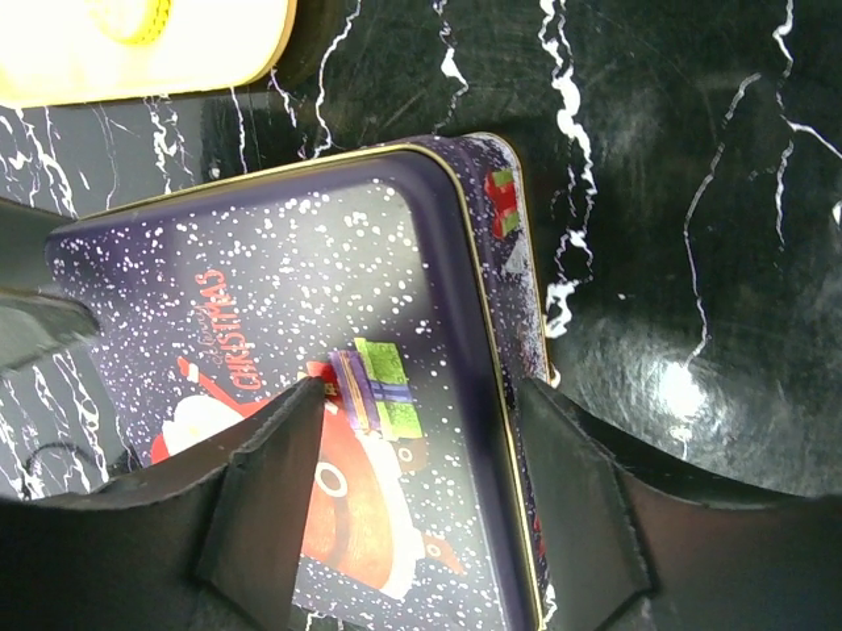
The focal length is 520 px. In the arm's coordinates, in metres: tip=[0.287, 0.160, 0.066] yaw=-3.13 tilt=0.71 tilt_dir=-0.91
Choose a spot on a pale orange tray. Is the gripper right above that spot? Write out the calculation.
Pale orange tray: pixel (69, 51)
Spot straight below the gripper: (420, 388)
Gap right in the image ~ -0.217 m
Gap up in the image ~ 0.114 m
Image right, in the arm's axes = (cos(yaw), sin(yaw)) = (cos(-3.13), sin(-3.13)) = (-1.000, -0.012)
Image up, in the arm's axes = (-sin(yaw), cos(yaw)) = (0.012, -1.000)
Move = gap right * image right + gap up * image up = -0.217 * (-1.000, -0.012) + 0.114 * (0.012, -1.000) = (0.218, -0.111) m
Goal = tip + move = (0.287, 0.160) + (0.218, -0.111) = (0.505, 0.049) m
Length of the move = sqrt(0.218**2 + (-0.111)**2) = 0.245 m
Lined up (within 0.02 m)? 0.245 >= 0.02, so no
